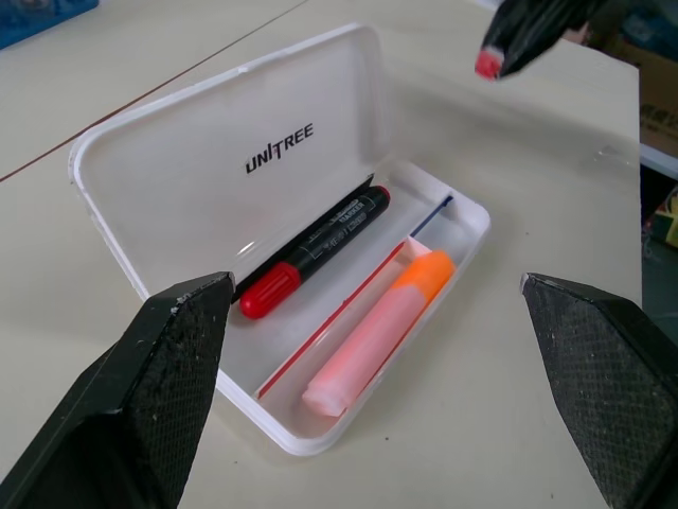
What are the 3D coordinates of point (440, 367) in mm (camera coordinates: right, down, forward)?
(53, 59, 221)

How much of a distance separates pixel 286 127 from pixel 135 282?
0.11m

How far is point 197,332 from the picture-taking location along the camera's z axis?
77 millimetres

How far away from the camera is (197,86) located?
0.572ft

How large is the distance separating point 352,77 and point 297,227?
0.10m

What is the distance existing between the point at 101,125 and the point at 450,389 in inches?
7.66

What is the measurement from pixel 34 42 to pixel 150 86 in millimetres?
104

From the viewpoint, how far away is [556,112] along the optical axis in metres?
0.42

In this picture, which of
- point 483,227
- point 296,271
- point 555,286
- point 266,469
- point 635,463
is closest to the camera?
point 635,463

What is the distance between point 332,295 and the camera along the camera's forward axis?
23.3 cm

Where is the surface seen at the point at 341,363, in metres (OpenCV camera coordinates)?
(0.001, 0.048, 0.188)

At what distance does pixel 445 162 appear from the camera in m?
0.33

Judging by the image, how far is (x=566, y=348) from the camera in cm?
8.2

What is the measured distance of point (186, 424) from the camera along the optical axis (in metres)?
0.07

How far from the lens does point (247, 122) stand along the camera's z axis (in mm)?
200

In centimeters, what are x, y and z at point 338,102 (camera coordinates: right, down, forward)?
(-0.1, -9.2, 25.0)

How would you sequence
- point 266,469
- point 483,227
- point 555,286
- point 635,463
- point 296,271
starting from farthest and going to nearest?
1. point 483,227
2. point 296,271
3. point 266,469
4. point 555,286
5. point 635,463

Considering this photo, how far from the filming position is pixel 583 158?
378 mm

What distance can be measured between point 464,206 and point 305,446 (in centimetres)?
18.4

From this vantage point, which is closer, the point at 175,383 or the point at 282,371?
the point at 175,383

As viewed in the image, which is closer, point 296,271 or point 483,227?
point 296,271

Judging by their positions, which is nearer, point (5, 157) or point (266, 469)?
point (266, 469)

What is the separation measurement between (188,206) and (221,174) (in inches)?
0.90
